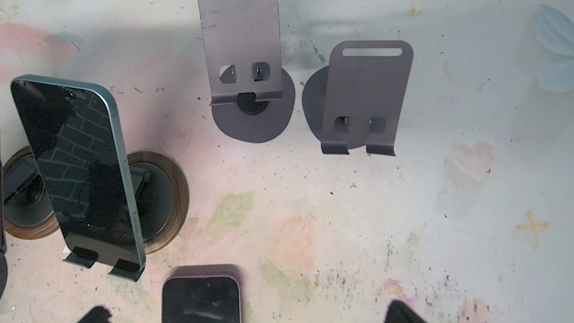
Input: If the teal-edged phone slid sideways at a constant speed, which way, right or left, would get it out of the photo later?
Output: right
Input: As a diptych made by cutting this image in two, which panel omits the teal-edged phone, right or left?
Output: right
